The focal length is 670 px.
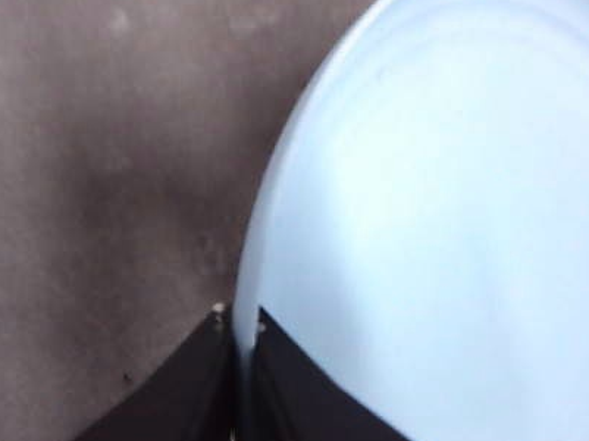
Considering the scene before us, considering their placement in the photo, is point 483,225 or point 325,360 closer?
point 325,360

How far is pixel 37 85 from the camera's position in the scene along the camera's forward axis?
0.35 metres

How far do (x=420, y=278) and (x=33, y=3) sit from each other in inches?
11.72

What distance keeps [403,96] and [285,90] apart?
0.669 ft

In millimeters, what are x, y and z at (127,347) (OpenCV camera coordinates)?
(-79, 60, 311)

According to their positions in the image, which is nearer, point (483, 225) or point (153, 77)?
point (483, 225)

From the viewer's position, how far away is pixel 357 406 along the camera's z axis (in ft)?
0.30

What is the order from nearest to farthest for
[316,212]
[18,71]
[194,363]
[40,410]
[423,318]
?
[194,363] → [316,212] → [423,318] → [40,410] → [18,71]

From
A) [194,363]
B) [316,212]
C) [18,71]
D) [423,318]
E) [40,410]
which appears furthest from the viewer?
[18,71]

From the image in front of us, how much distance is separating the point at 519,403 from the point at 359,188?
0.08 meters

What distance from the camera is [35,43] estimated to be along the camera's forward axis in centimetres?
36.0

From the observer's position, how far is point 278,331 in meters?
0.12

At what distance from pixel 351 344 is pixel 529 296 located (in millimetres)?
65

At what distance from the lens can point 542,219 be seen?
20.5 centimetres

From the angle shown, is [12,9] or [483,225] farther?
[12,9]

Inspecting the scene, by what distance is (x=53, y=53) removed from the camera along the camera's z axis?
0.36 m

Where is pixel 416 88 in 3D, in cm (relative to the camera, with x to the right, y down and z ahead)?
(3.2, -3.4, 17.7)

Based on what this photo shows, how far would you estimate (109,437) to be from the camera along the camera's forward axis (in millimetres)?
82

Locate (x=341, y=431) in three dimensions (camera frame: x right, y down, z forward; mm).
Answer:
(6, 26, 85)

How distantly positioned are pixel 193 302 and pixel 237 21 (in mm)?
168

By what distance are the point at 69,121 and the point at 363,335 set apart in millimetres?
239

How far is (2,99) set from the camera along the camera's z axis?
0.35 metres

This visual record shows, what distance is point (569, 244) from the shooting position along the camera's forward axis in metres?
0.21
